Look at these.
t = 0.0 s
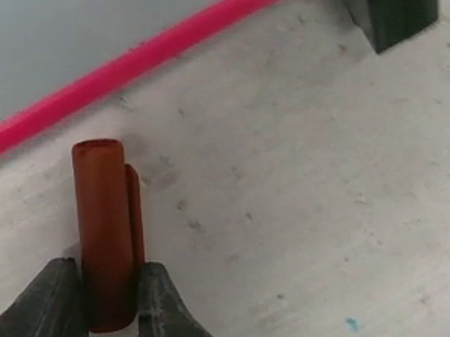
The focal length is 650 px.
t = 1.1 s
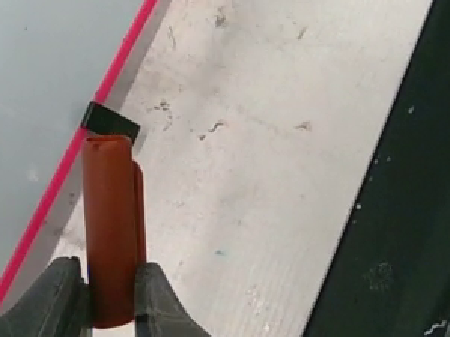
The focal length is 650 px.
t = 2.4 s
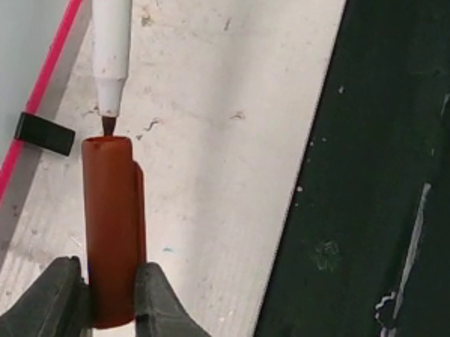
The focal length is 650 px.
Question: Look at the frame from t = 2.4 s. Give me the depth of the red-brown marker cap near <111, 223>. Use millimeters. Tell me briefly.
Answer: 139 millimetres from the camera.

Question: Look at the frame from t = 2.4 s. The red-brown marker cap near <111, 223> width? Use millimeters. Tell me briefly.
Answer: About 13 millimetres across.

